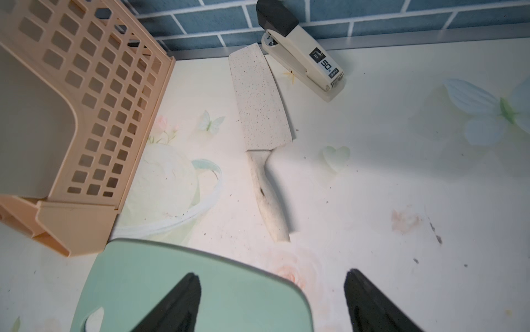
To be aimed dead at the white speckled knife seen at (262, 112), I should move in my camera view up.
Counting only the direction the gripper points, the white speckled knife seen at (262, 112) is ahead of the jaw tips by 22.6cm.
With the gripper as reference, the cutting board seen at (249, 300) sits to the left.
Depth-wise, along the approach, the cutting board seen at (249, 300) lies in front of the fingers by 7.7cm.
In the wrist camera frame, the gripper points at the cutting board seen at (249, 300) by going down.
